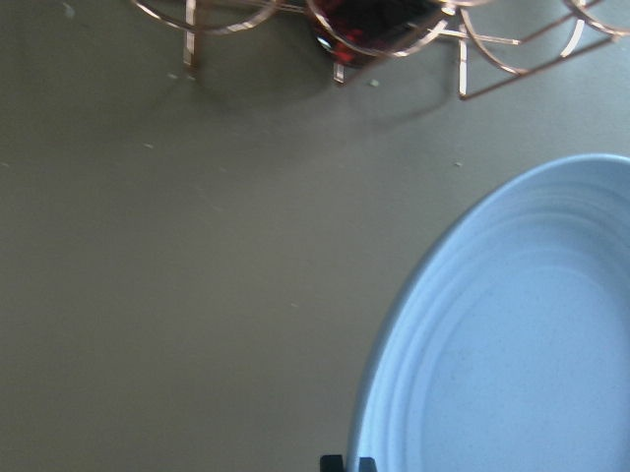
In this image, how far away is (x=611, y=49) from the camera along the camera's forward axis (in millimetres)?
359

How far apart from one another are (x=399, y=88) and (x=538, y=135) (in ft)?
0.385

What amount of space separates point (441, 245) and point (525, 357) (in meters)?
0.070

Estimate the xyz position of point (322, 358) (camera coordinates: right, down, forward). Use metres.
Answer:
(0.004, 0.075, 0.286)

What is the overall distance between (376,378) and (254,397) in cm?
12.7

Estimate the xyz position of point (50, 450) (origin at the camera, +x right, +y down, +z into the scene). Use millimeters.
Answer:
(-139, 112, 239)

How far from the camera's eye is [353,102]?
290 millimetres

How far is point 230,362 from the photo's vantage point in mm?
268

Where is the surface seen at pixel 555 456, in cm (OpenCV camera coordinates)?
(10.8, 9.8, 20.5)

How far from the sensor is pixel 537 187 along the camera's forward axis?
0.185 meters

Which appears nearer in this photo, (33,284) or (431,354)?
(431,354)

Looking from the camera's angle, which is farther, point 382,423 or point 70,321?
point 70,321

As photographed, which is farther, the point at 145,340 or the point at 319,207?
the point at 319,207

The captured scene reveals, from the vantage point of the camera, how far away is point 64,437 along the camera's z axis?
24.1 cm

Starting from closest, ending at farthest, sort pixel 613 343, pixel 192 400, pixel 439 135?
1. pixel 613 343
2. pixel 192 400
3. pixel 439 135

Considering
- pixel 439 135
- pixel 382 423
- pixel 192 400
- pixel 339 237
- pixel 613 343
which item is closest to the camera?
pixel 382 423

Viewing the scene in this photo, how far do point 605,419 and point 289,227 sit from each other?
190 millimetres

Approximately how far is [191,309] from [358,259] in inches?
4.21

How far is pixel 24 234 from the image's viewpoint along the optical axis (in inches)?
9.24

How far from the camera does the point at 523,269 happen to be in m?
0.198

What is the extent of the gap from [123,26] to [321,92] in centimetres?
11.6

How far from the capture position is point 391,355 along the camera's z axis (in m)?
0.174

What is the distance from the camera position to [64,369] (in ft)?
0.791
